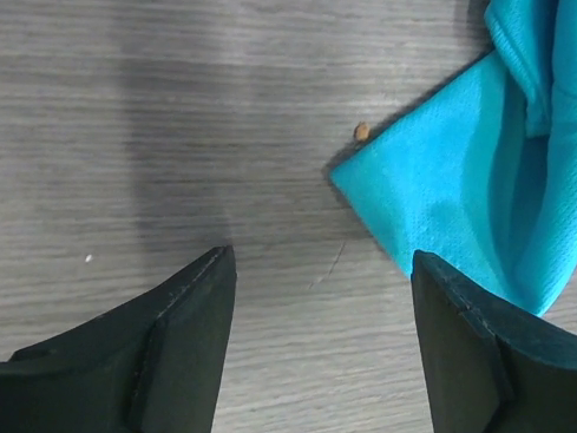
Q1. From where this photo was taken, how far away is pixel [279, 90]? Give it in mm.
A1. 140 mm

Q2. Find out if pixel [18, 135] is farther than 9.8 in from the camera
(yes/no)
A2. No

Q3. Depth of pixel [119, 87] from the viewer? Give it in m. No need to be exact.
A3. 0.13 m

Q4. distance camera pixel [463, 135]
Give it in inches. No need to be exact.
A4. 6 in

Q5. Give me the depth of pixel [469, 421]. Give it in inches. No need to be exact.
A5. 3 in

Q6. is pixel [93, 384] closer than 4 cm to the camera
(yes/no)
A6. No

